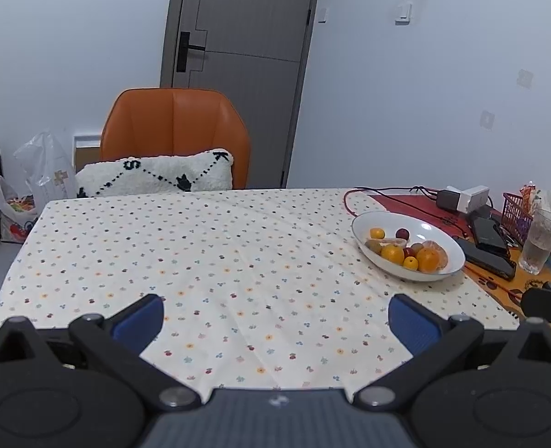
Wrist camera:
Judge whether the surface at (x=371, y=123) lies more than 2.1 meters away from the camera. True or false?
False
